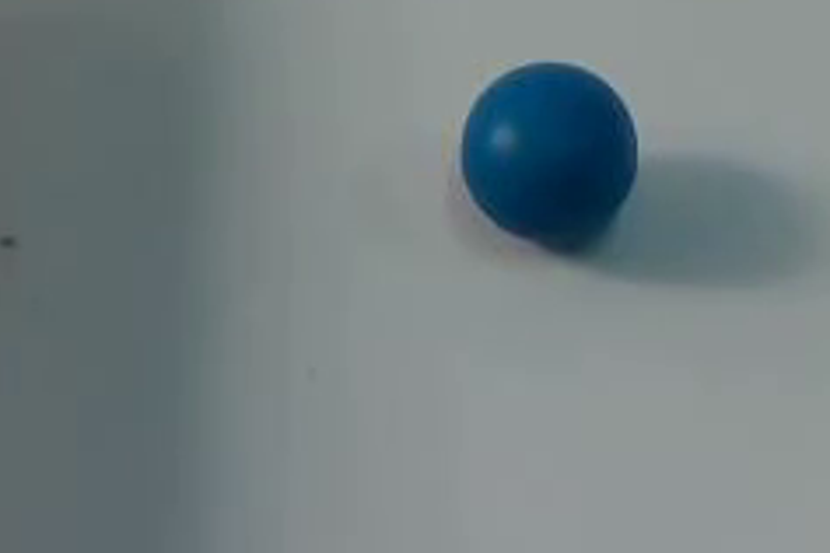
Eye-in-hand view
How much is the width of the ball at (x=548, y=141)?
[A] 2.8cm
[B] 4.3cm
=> [B] 4.3cm
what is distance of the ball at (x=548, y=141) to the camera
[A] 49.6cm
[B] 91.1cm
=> [A] 49.6cm
